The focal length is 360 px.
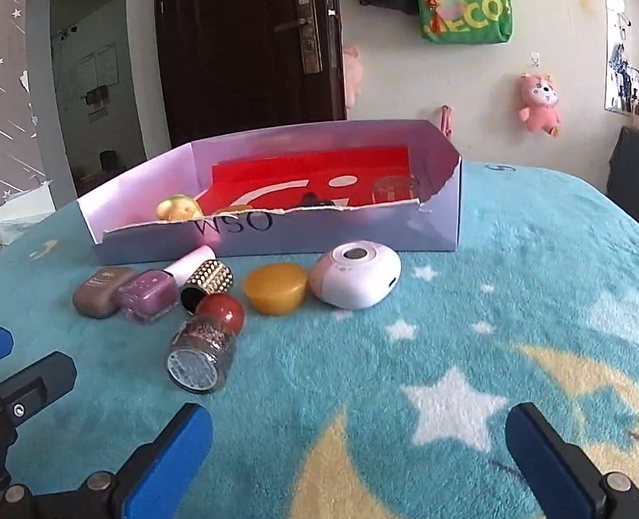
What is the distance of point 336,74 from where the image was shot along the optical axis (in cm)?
95.2

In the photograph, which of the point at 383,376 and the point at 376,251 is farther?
the point at 376,251

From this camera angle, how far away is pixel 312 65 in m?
0.944

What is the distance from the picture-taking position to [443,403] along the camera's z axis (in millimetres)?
127

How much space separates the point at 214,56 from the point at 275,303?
1.230 meters

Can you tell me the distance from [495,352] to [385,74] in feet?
4.158

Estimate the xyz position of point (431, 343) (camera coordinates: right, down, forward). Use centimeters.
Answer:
(5.2, 3.9, 15.9)

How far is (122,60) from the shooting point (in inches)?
124.84

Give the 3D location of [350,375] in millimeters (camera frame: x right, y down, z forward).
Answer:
(13, 50, 148)

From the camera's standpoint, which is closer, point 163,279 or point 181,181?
point 163,279

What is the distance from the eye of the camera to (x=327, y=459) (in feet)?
0.369

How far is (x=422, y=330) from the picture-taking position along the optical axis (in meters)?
0.168

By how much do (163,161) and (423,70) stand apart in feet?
3.558

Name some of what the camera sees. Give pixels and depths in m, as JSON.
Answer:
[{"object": "red-capped glitter bottle", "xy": [206, 345], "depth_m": 0.142}, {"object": "lilac box", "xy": [438, 226], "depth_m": 0.223}, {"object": "purple polish bottle", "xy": [150, 294], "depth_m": 0.202}, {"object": "yellow puck", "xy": [277, 287], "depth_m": 0.192}, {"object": "studded gold cylinder", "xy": [209, 278], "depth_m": 0.199}, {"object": "brown eyeshadow case", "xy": [101, 292], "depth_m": 0.214}]

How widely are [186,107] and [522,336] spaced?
1441 mm

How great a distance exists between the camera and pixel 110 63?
125.04 inches

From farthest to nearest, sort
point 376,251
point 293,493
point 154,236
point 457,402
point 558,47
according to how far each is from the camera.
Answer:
point 558,47, point 154,236, point 376,251, point 457,402, point 293,493

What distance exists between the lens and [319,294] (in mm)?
189
